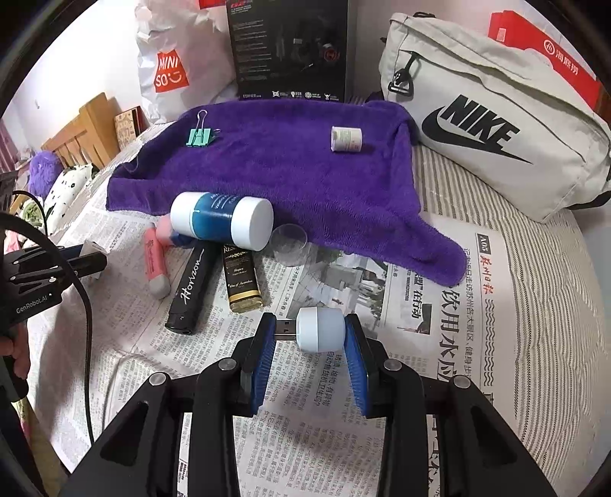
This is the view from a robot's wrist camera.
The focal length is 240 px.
How far is the point at [443, 265] from where the picture was taken? (Unit: mm) Leave out the unit.
146

Please report the distance between the lens and the point at [342, 388]. (Unit: mm) Leave out the unit.
121

i need the depth for the point at [475, 156]
(Unit: mm) Leave out the unit.
211

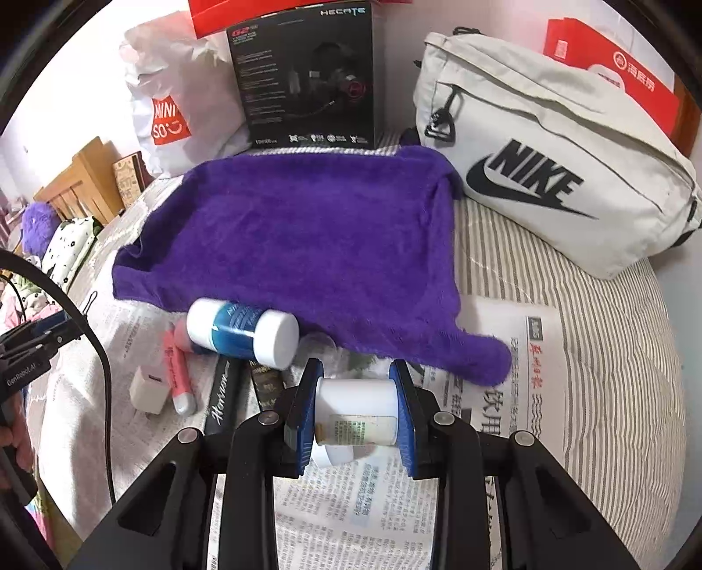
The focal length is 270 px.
How far is the point at [216, 141] from where the picture was taken? (Unit: mm) Leave out the unit.
343

Please report the distance between the lens and the point at [442, 130]. (Unit: mm) Leave out the unit.
238

i need the depth for the point at [367, 91]
(Unit: mm) Leave out the unit.
281

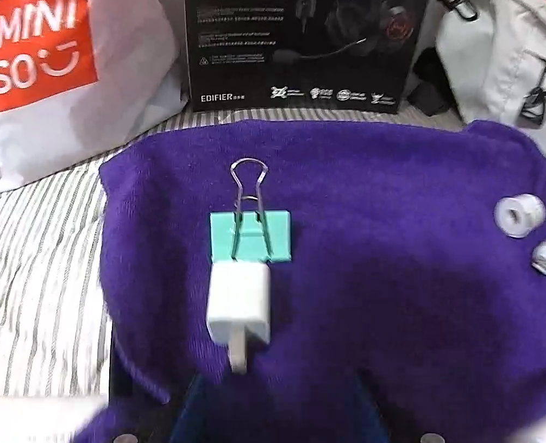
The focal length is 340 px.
How far is the point at [165, 218] from where the picture was taken? (Unit: mm) Leave out the unit.
183

Please report the distance between the lens and the point at [270, 438]. (Unit: mm) Leave out the unit.
116

i need the depth for the point at [110, 66]
(Unit: mm) Leave out the unit.
197

